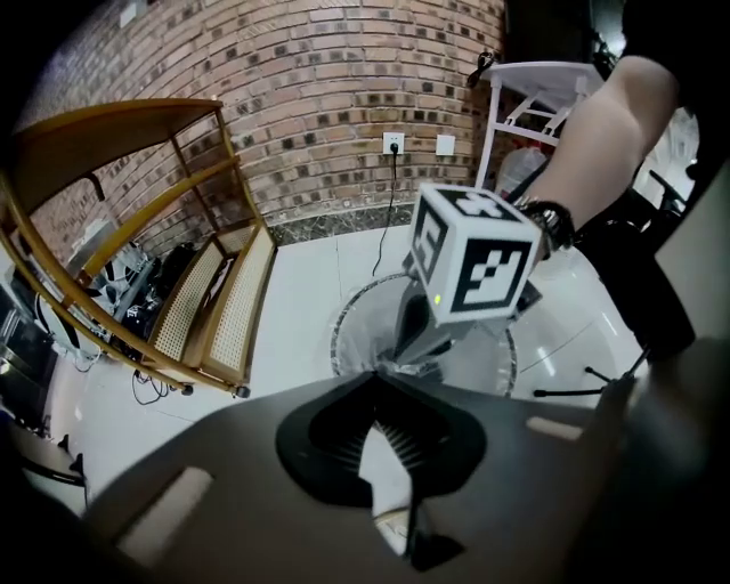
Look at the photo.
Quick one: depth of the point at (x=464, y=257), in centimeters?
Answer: 8.3
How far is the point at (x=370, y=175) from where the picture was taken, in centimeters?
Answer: 66.0
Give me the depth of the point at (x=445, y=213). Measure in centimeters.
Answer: 8.5
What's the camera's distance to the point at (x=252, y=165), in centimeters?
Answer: 52.1
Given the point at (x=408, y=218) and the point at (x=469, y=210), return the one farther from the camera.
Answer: point at (x=408, y=218)
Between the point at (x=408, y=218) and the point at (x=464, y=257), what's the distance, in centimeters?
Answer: 84.1
